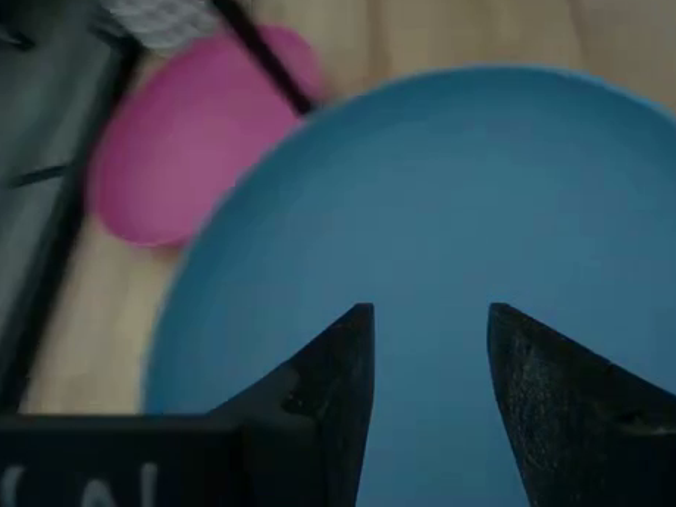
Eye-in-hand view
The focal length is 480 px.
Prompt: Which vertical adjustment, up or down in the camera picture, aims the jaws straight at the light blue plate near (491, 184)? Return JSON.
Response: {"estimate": "up"}

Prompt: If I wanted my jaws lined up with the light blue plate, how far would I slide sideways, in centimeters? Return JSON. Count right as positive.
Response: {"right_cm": 2.8}

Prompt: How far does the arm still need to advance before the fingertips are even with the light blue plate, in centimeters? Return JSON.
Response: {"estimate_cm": 9.3}

